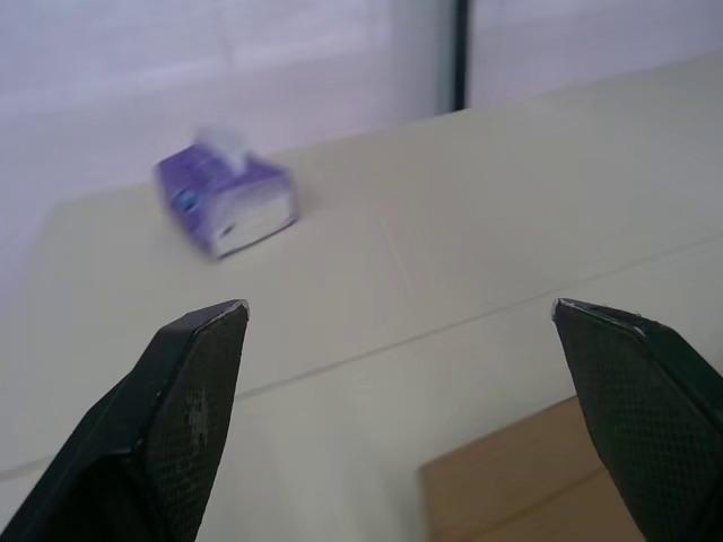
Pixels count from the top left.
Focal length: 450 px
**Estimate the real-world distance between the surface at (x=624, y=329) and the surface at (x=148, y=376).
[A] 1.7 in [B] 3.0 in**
B

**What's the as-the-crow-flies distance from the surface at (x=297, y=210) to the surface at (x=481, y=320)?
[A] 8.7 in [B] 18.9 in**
A

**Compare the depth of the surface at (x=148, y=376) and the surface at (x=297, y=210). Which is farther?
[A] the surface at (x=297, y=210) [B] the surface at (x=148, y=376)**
A

